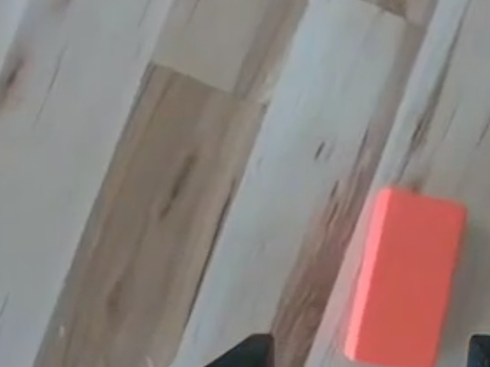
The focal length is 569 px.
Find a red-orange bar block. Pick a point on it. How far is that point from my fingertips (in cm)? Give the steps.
Where the fingertips would meet: at (382, 364), depth ~ 11.0 cm
Red-orange bar block: at (404, 278), depth ~ 19.1 cm
Ahead = object depth - fingertip depth = 19.1 - 11.0 = 8.1 cm
Right of the fingertips ~ 1.5 cm
Down from the fingertips ~ -1.5 cm
Total distance = sqrt(ahead**2 + right**2 + down**2) = sqrt(8.1**2 + 1.5**2 + (-1.5)**2) = 8.4 cm
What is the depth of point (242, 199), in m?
0.20
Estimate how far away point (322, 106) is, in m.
0.20
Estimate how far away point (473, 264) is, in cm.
20.8
